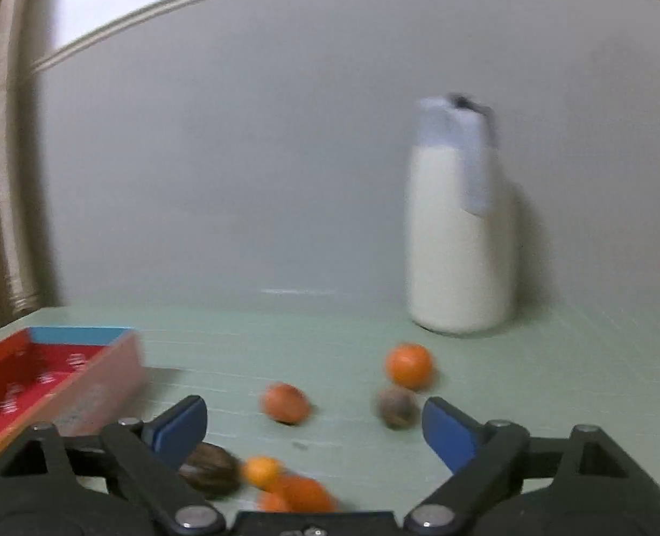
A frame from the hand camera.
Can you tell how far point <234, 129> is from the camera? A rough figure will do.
around 0.58m

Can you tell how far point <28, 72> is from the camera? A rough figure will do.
around 0.64m

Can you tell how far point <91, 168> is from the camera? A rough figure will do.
around 0.65m

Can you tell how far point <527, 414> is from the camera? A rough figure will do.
around 0.27m

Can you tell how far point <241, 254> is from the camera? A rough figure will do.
around 0.61m

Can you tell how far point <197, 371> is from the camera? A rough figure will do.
around 0.39m

